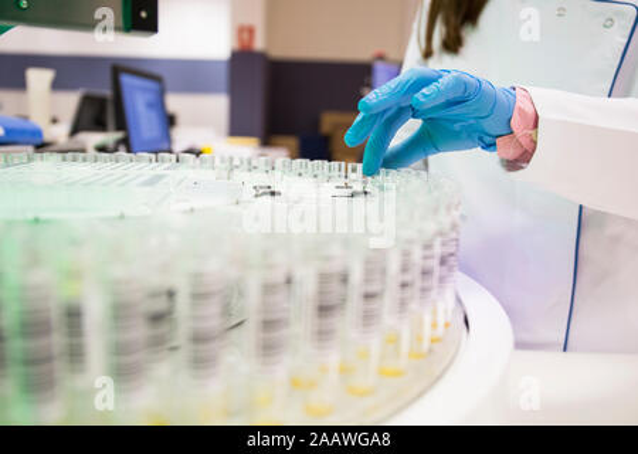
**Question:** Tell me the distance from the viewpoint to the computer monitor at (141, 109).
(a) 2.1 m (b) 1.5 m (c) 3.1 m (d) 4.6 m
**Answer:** a

